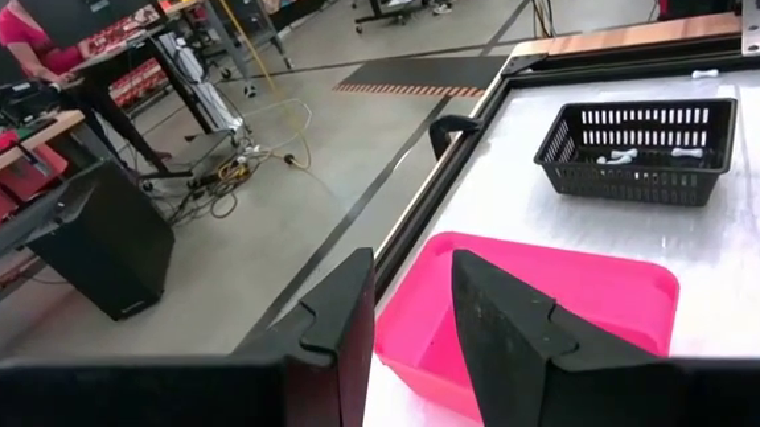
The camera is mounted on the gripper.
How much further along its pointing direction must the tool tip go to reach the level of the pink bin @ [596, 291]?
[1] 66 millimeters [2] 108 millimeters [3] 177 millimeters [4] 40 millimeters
3
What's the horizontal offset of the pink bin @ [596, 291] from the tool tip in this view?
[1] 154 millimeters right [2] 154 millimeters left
1
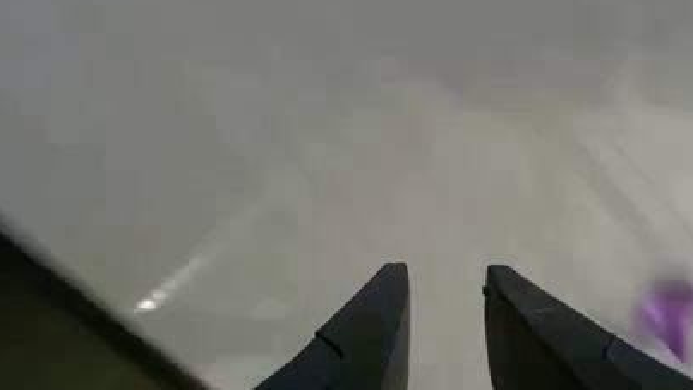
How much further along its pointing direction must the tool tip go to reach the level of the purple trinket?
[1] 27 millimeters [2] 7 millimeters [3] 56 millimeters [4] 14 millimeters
3
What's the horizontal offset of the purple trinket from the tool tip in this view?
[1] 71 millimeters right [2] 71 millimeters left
1
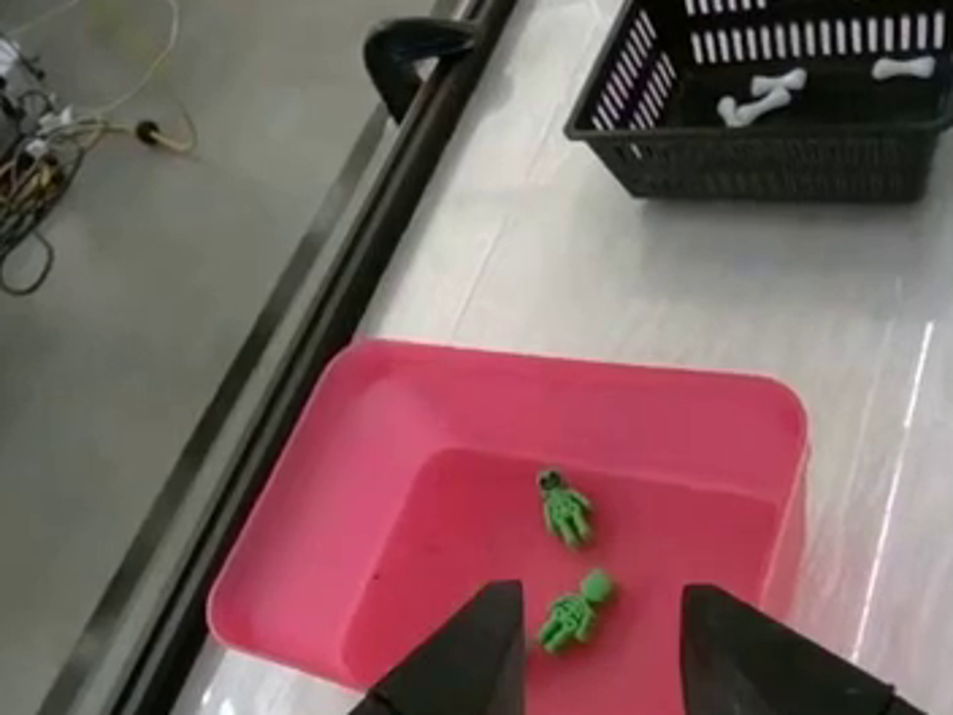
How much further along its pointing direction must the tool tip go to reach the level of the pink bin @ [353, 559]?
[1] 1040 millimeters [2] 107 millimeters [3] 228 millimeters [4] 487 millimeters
3
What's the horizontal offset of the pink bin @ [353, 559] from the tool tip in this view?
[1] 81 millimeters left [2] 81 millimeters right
1
